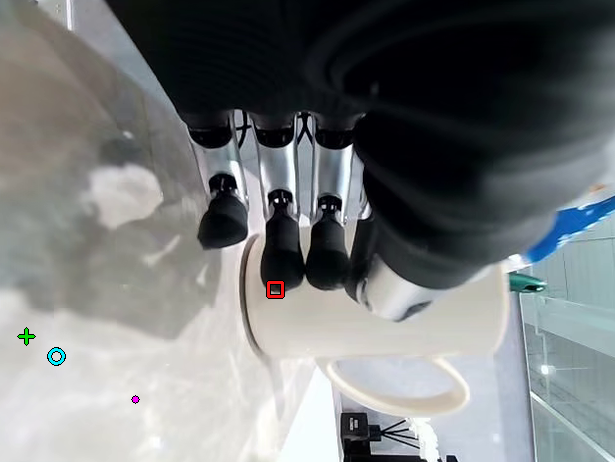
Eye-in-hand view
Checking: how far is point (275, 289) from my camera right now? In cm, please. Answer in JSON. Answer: {"answer_cm": 12.6}
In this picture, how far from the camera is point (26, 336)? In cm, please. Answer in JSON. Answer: {"answer_cm": 8.9}
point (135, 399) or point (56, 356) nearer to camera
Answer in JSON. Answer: {"answer": "point (56, 356)"}
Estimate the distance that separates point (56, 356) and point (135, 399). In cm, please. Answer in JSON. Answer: {"answer_cm": 3.8}
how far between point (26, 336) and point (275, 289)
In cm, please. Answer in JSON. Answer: {"answer_cm": 7.8}
